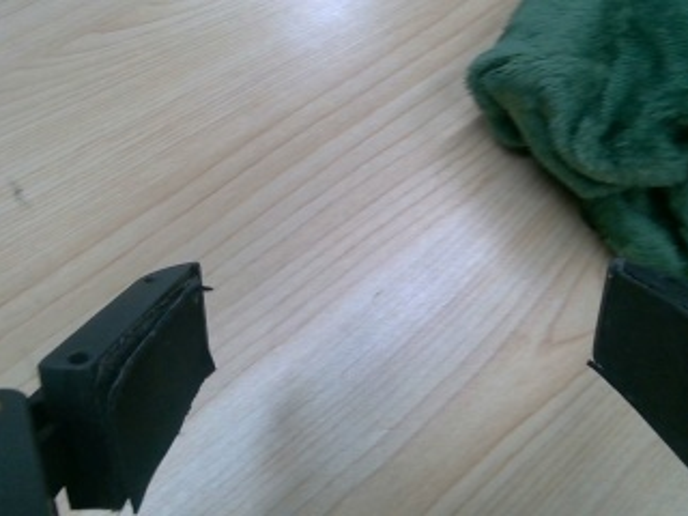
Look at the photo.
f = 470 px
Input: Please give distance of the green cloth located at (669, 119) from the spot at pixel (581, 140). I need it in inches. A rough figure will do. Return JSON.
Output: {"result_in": 1}
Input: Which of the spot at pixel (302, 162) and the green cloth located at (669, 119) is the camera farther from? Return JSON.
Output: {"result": "spot at pixel (302, 162)"}
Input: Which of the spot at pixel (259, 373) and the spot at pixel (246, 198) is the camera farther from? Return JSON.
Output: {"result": "spot at pixel (246, 198)"}
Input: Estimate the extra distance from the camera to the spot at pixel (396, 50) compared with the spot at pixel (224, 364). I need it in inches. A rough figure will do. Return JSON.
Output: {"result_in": 2}
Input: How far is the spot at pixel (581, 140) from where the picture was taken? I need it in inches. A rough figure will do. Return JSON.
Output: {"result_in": 5}
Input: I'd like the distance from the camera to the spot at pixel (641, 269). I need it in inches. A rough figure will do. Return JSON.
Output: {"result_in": 3}
